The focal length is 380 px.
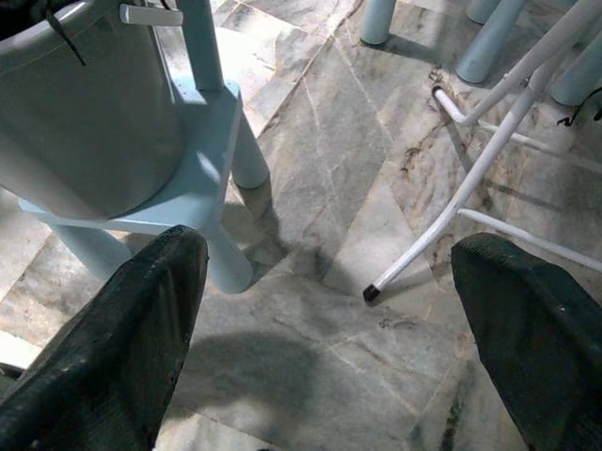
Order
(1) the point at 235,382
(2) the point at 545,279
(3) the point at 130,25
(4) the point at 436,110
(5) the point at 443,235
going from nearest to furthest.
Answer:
1. (2) the point at 545,279
2. (3) the point at 130,25
3. (1) the point at 235,382
4. (5) the point at 443,235
5. (4) the point at 436,110

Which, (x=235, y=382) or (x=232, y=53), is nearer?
(x=235, y=382)

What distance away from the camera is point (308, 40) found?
3.443 ft

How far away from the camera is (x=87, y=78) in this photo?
338mm

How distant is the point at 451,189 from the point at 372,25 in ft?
1.600

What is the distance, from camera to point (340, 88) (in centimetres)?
98.6

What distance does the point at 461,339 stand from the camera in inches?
29.60

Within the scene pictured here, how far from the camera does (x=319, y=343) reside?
0.748m

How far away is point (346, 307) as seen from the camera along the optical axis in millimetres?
775

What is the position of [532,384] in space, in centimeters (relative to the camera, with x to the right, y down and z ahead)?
(4.3, 3.0, 7.0)

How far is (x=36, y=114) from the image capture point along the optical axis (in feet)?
1.084

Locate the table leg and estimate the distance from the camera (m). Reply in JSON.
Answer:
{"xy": [489, 161], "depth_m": 0.622}

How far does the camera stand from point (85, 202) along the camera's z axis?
1.592 feet

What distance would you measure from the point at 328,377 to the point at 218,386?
209mm

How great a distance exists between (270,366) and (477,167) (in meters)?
0.521

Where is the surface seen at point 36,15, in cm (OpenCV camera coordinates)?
(-19.6, -15.5, 27.9)

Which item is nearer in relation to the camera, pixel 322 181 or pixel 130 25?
pixel 130 25

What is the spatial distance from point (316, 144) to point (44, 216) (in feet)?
1.908
